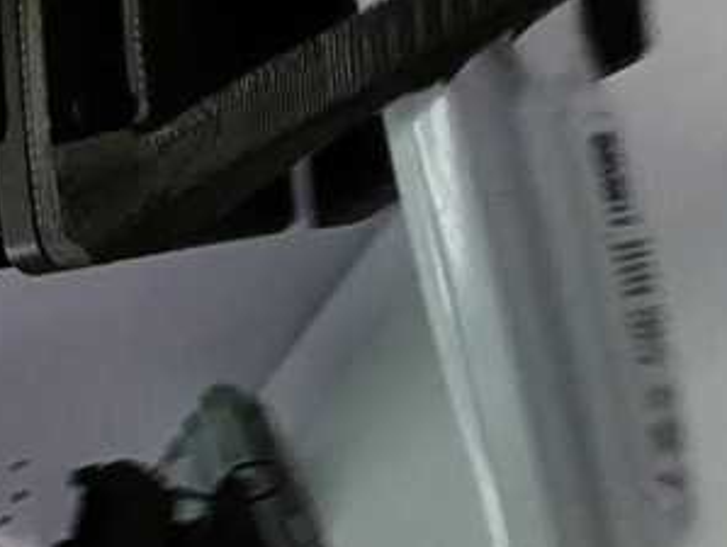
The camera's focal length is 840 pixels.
The vector from the surface at (421, 545) to the remote near (538, 324) has a length of 368 millimetres.
The surface at (132, 339) lies at a distance from the surface at (562, 368) of about 637 millimetres.
From where the picture was taken, the remote near (538, 324) is about 114 millimetres away.
From where the picture was taken, the surface at (421, 545) is about 452 millimetres away.
Of the surface at (562, 368) and the surface at (139, 426), the shallower in depth is the surface at (562, 368).
The picture puts the surface at (482, 103) at a depth of 113 millimetres.
Compared with the surface at (117, 536), the surface at (132, 339) is farther from the lens by 192 millimetres.
